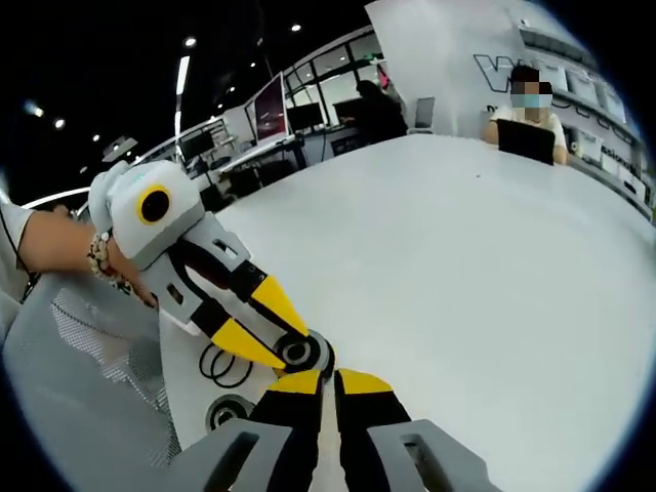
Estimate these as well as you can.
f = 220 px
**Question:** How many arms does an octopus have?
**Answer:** Eight arms

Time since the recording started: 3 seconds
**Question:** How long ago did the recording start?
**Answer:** The recording started 3 seconds ago.

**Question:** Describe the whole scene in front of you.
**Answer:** You are at a large white table in an office-like room with a dark ceiling and bright lights. A hand-held gripper with yellow-banded fingers reaches in from the left toward a small round part at your own gripper tips. In the background there are desks with monitors, and a person in a face mask sits at the far side of the table behind a dark screen.

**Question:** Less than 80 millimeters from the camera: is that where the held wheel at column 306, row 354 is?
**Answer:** No.

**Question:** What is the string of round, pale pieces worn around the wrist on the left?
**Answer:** A beaded bracelet

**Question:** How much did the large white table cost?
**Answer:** I can't tell the table's price from a photo.

